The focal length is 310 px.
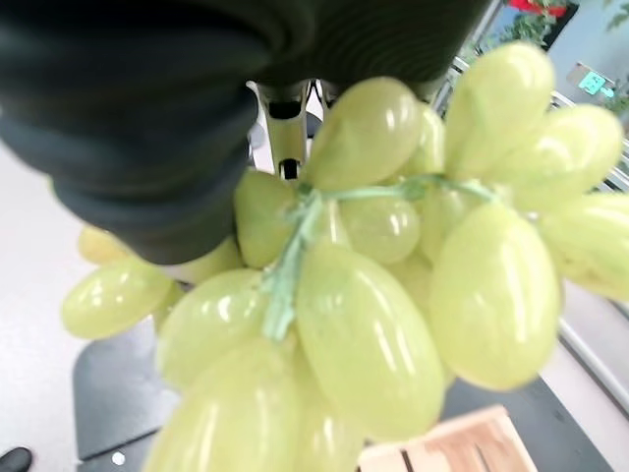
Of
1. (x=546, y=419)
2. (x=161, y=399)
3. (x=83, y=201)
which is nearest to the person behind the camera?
(x=83, y=201)

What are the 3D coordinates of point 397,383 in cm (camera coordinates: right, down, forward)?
(1.9, 2.6, 6.2)

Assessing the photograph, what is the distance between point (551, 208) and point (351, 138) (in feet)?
0.181

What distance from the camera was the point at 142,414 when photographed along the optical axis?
0.379 metres

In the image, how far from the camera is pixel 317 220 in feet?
0.261

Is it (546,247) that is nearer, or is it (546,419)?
(546,247)

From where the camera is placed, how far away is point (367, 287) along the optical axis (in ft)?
0.217

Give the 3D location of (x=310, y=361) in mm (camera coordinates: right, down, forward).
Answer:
(2, 26, 74)

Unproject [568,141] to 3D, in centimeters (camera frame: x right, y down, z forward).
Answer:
(6.7, -2.7, 7.7)

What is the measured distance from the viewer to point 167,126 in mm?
50

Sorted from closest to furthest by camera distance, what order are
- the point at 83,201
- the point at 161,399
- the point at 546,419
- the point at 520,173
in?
the point at 83,201 < the point at 520,173 < the point at 161,399 < the point at 546,419

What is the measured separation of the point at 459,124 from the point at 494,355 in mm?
55

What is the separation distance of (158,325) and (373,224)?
7.4 centimetres

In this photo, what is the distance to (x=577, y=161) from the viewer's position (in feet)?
0.252

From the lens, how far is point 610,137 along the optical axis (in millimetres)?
78

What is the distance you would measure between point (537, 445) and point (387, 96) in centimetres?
64.6

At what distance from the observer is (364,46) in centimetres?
6.4

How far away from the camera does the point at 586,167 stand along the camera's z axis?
77mm

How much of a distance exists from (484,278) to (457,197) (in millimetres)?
24

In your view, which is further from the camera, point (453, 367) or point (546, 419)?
point (546, 419)

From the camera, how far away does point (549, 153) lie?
0.077 meters

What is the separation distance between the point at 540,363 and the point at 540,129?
0.188 ft

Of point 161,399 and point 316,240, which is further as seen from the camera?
point 161,399
